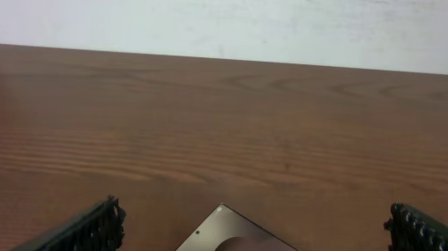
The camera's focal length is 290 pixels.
how much to nudge the hand left or right for the phone at (x=230, y=248)
1. 26 mm to the left
2. 26 mm to the right

1

How far past the fingertips, in the pointing direction, is the phone at (x=230, y=248)?
1. 57 mm
2. 101 mm
3. 18 mm
4. 32 mm

2

wrist cam says up or down from the gripper axis for the phone at (x=230, y=248)?
1. down
2. up

1

